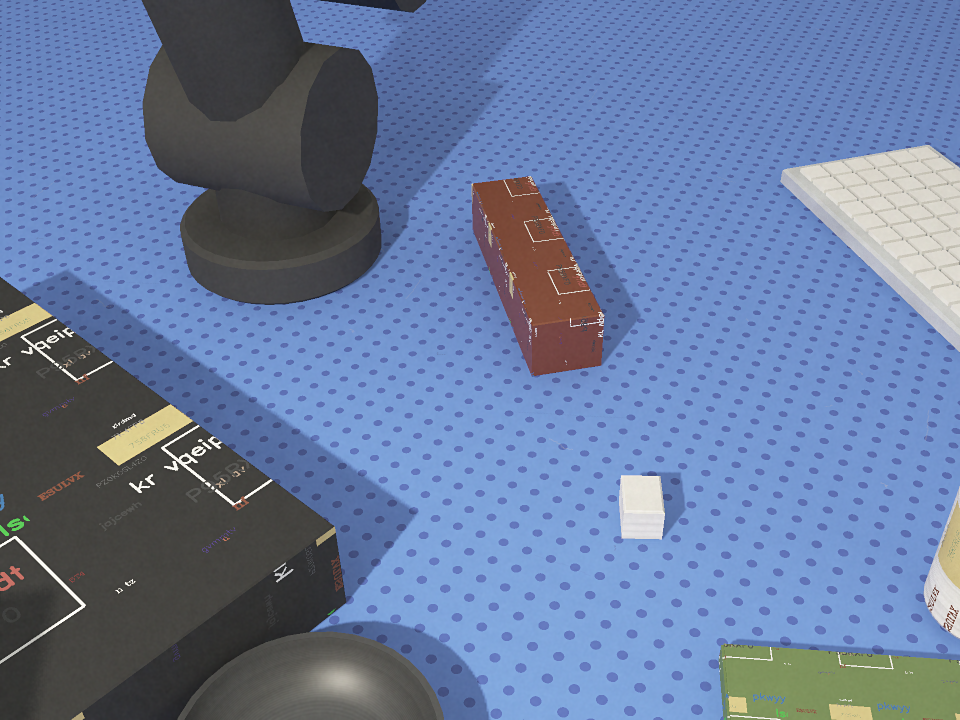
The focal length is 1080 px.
Which is closer to where the photo was taken from, the box at (536, 277) or the block at (641, 507)?

block

Measure how far the block at (641, 507) and the box at (536, 277) are from each other. In m, please.

0.188

Give me the range from the camera to the spot at (889, 201). In m, please.

0.791

For this image, is the spot at (129, 124) less than 2 meters away from the camera? Write 1 for yes and 0 for no.

1

Please verify whether the lens is less than 0.3 meters from the spot at (589, 196). Write 1 for yes and 0 for no.

0

